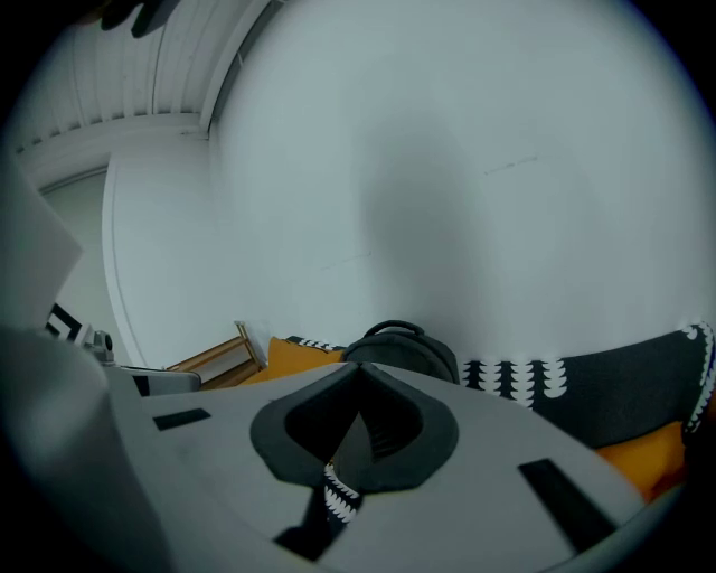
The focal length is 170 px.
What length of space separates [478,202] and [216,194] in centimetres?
182.9

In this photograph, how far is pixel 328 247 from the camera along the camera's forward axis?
495mm

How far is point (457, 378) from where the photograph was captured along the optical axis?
264 mm

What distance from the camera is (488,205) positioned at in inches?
9.09

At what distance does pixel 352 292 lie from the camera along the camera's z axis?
19.14 inches

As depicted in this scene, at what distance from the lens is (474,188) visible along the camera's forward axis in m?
0.235

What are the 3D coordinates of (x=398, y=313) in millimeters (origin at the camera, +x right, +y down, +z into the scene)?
(100, 76, 410)

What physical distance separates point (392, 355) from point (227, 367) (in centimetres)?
141.5

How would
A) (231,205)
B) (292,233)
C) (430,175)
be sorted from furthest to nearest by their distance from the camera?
(231,205) > (292,233) > (430,175)

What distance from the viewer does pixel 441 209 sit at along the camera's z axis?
0.283m

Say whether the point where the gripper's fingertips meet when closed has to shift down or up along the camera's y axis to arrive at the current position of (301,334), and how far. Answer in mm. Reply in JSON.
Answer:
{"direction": "down", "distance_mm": 194}

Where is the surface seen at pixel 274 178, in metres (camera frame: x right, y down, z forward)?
(-0.336, -0.421, 0.576)

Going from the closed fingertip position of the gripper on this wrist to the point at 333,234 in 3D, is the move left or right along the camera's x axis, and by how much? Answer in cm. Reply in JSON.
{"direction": "left", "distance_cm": 6.3}

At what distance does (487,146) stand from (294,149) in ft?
1.821

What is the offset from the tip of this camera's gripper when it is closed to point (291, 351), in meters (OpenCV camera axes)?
(-0.262, 0.223, 0.519)

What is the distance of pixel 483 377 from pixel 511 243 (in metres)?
0.266

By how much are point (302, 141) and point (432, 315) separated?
0.633m

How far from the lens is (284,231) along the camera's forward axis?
617 mm

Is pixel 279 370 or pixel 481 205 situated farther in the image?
pixel 279 370

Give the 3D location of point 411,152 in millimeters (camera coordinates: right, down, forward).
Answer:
(104, -258, 279)

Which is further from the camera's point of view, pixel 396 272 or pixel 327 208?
pixel 327 208

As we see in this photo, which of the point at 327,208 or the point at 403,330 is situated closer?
the point at 403,330

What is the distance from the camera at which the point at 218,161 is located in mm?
1028

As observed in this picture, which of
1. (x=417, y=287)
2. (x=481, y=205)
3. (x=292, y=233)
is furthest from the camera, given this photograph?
(x=292, y=233)

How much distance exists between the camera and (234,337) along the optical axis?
3.820 ft

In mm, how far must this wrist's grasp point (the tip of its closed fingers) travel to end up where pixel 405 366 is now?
260

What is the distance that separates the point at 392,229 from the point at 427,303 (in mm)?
181
